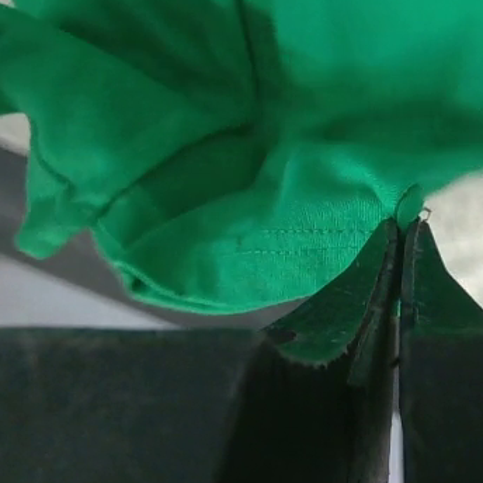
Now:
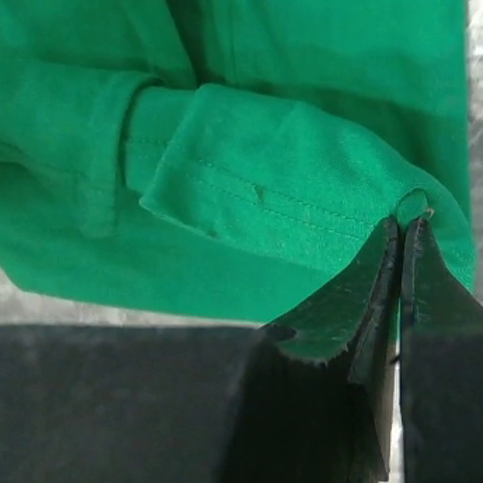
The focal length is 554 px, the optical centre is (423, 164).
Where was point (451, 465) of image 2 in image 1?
on the gripper
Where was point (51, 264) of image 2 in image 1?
out of view
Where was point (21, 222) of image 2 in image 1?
out of view
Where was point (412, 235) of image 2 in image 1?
on the gripper
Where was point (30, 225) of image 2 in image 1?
out of view
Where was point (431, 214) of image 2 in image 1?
moved
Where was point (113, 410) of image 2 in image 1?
on the gripper
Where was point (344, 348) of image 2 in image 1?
on the gripper
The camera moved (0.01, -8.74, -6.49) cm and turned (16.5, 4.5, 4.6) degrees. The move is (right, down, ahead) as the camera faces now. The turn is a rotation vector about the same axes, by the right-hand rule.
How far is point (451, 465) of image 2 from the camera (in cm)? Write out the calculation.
Same point in image 1: it moves with the camera, so can't triangulate
Depth by eye ≈ 2.9 cm
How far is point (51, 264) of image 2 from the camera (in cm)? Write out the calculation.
Same point in image 1: out of view, so can't triangulate
Depth by eye ≈ 24.9 cm
